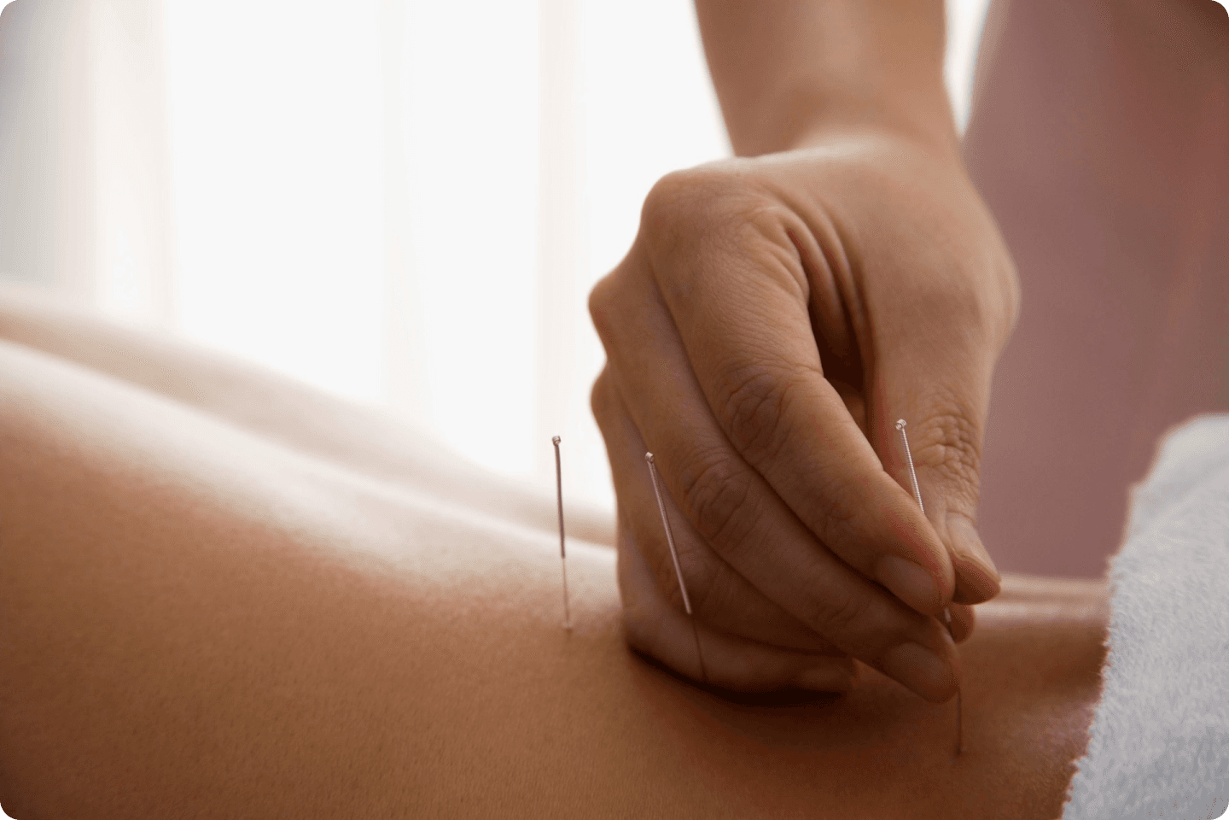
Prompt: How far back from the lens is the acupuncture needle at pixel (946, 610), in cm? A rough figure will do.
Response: 20 cm

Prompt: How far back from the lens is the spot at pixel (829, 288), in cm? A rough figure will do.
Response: 22 cm

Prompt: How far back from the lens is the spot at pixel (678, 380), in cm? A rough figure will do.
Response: 22 cm

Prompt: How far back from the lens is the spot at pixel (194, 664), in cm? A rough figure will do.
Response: 19 cm

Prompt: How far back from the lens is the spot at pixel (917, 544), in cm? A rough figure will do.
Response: 19 cm

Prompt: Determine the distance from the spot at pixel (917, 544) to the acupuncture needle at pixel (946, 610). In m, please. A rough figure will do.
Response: 0.02 m

